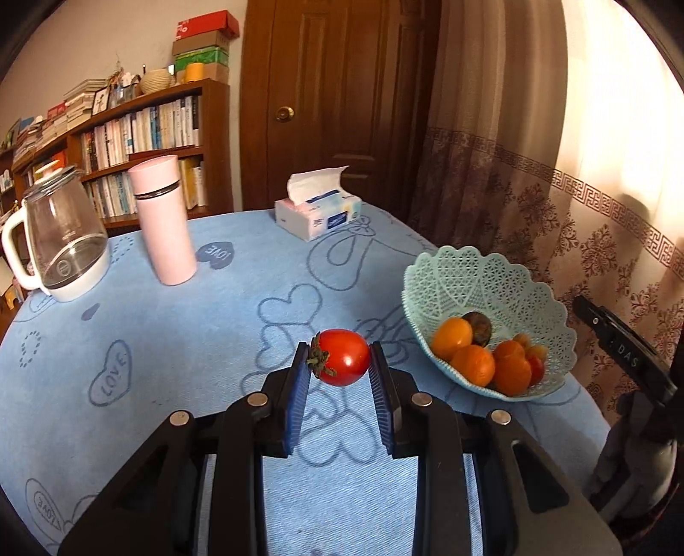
Would the tissue box go between two walls 9 centimeters apart? Reply YES or NO. NO
Report the depth value at the pink flask. In centimeters, please. Roughly is fine. 25 centimeters
For this image, determine the depth of the dark plum. In centimeters, please. Roughly is fine. 24 centimeters
Depth to the tissue box, please. In centimeters, please. Roughly is fine. 40 centimeters
Given the pale green lattice basket and the red tomato, return the one farther from the camera. The pale green lattice basket
